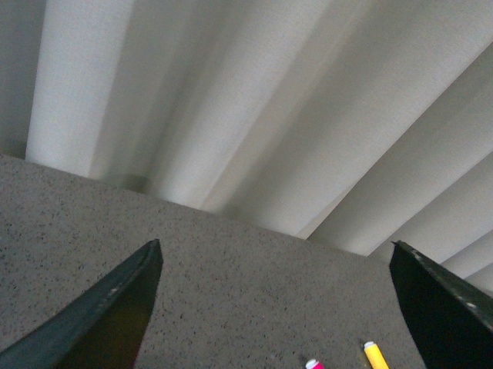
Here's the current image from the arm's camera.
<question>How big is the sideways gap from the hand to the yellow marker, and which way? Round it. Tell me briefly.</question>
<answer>For the yellow marker: 14 centimetres right.</answer>
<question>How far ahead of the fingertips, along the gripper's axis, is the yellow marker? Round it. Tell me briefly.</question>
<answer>Roughly 13 centimetres.</answer>
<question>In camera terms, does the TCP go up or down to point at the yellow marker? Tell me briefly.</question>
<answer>Direction: down.</answer>
